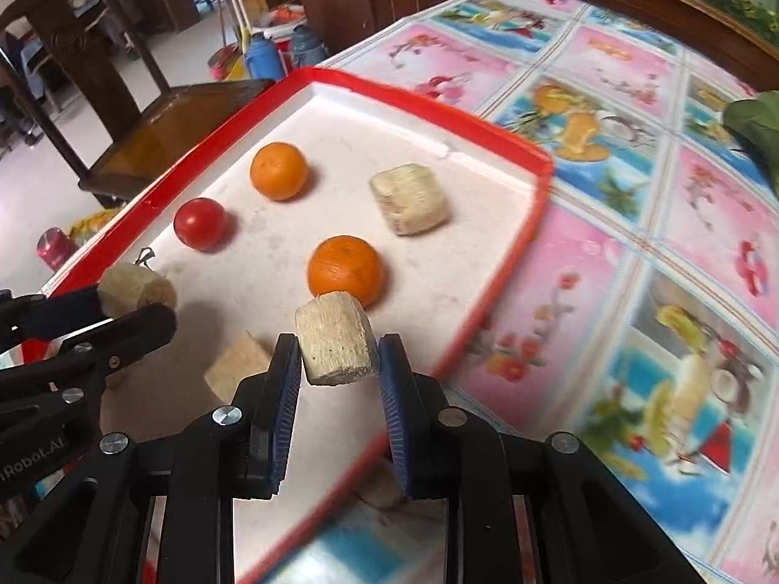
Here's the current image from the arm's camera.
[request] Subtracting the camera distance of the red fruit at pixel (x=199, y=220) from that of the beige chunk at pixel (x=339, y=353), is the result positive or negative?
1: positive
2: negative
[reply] 2
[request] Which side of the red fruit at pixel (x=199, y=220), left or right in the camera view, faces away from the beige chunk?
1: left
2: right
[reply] 1
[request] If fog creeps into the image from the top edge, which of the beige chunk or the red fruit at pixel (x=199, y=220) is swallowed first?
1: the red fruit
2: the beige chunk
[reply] 1
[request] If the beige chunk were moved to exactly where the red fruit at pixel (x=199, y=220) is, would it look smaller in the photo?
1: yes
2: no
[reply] 1
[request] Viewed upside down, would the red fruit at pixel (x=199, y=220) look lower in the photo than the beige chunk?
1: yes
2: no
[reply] 1
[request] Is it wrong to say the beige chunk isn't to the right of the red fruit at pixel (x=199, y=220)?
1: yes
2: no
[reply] 1
